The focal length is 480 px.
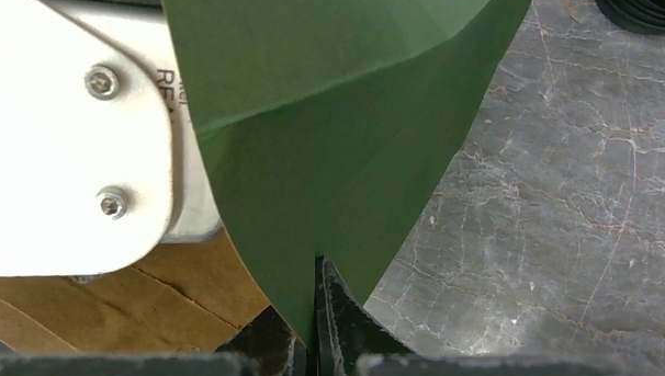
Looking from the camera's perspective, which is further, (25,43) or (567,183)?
(567,183)

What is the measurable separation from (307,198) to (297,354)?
1.79 inches

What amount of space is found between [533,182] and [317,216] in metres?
0.224

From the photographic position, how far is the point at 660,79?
0.984ft

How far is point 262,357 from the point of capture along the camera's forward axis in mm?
75

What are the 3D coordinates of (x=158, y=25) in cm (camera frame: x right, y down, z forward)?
(-2.7, -2.5, 7.4)

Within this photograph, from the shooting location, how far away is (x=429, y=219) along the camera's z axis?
0.314 metres

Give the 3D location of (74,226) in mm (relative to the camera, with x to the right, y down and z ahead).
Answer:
(-45, 7, 80)

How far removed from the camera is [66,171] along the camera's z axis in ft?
0.252

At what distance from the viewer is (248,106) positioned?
0.087 meters

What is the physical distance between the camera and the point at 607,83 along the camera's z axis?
306mm

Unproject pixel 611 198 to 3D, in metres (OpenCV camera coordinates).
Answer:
(0.170, 0.007, 0.293)

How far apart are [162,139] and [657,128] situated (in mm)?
315

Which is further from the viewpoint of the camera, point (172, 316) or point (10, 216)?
point (172, 316)

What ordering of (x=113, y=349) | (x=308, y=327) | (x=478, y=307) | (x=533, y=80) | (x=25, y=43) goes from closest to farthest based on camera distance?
(x=25, y=43), (x=308, y=327), (x=113, y=349), (x=478, y=307), (x=533, y=80)

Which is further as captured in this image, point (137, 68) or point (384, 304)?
point (384, 304)

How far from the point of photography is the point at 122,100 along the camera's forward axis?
0.074 m

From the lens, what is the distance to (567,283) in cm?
28.8

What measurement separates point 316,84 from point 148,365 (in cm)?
8.0

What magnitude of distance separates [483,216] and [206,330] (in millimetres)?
197

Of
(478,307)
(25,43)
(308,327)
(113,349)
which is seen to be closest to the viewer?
(25,43)

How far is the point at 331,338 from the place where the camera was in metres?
0.085
